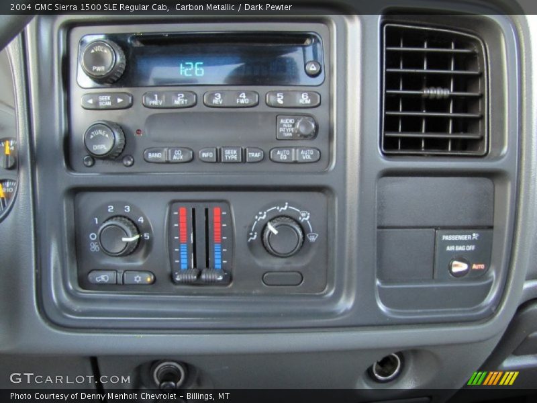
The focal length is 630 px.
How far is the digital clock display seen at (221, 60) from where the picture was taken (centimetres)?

~46.3 cm.

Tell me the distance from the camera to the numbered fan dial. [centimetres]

~46.4 cm.

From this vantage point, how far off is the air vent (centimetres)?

~46.9 cm.

